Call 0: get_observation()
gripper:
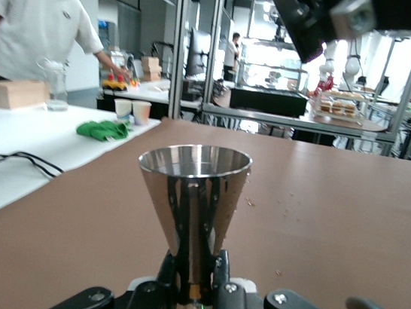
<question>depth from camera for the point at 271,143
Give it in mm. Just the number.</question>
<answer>1136</answer>
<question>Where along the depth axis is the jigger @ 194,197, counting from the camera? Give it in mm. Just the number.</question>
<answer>106</answer>
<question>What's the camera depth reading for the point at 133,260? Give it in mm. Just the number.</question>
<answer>416</answer>
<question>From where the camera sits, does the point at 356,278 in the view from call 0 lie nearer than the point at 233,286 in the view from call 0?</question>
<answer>No</answer>
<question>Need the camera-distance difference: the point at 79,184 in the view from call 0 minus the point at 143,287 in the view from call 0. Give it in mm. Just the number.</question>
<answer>510</answer>
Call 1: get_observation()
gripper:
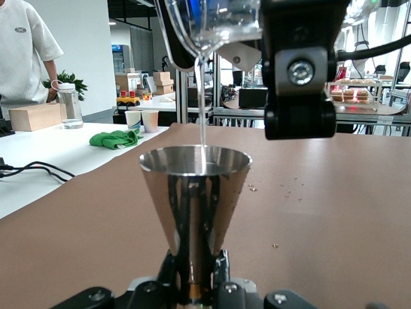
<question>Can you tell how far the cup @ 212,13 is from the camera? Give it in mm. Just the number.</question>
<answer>180</answer>
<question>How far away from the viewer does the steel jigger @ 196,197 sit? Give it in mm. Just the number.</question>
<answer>114</answer>
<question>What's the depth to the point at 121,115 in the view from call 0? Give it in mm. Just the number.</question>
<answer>1206</answer>
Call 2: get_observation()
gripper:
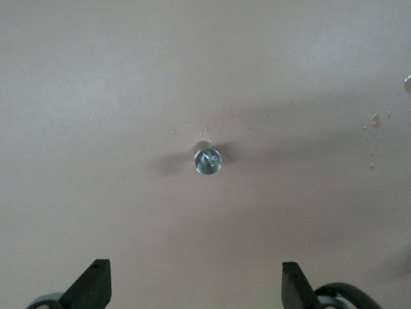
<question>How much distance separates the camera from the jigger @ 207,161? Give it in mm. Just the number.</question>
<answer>512</answer>
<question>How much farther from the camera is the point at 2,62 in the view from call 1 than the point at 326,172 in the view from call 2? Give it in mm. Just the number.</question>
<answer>941</answer>
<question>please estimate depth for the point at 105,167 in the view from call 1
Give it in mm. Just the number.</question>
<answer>794</answer>
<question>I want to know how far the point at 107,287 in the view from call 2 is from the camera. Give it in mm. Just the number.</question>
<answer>147</answer>
